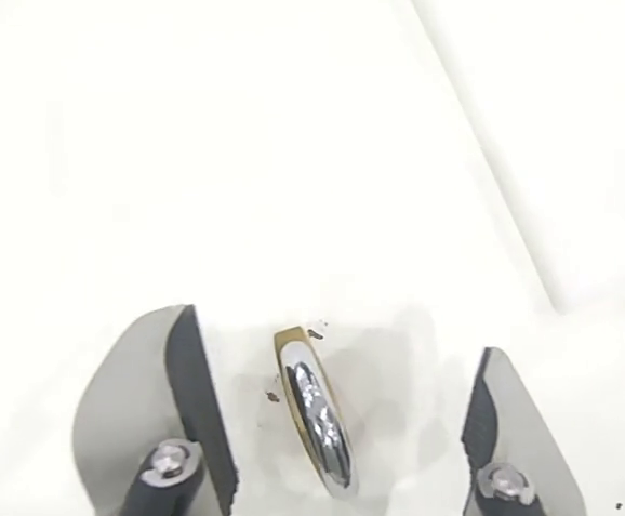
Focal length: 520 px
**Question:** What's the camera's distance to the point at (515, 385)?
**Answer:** It's roughly 10.9 cm from the lens.

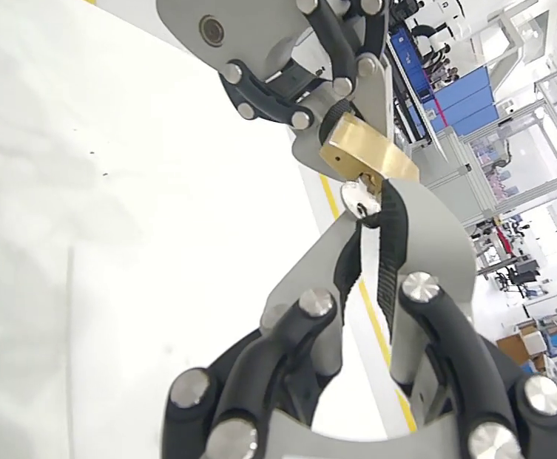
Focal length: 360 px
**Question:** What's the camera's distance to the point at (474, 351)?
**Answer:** It's roughly 6.9 cm from the lens.

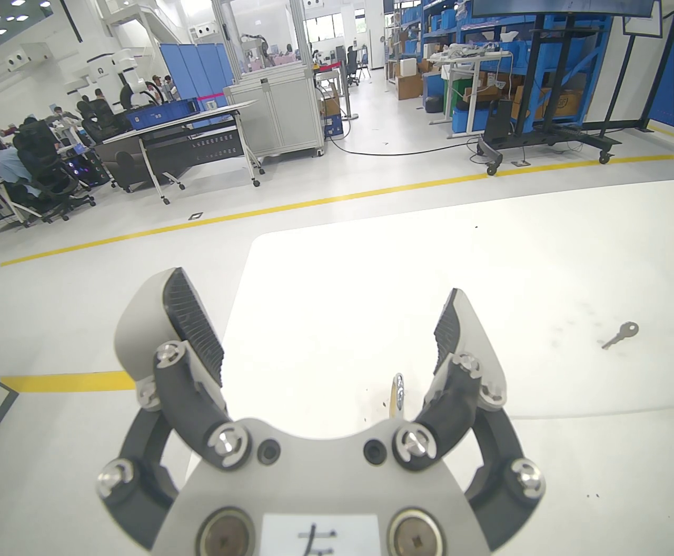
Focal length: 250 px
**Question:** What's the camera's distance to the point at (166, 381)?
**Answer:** It's roughly 7.5 cm from the lens.

